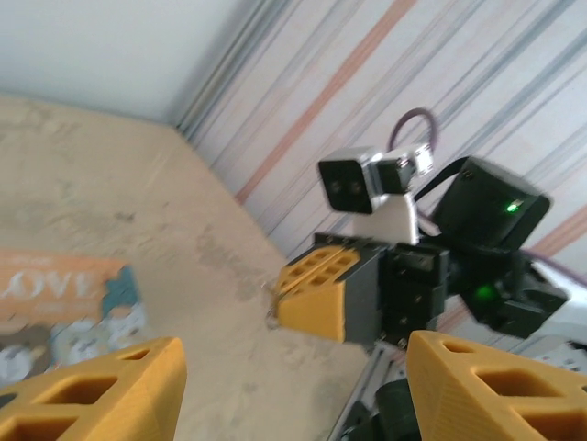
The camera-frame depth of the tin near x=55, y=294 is 31 centimetres.
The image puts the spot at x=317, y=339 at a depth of 66 centimetres.
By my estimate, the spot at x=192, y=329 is 48 centimetres from the camera.
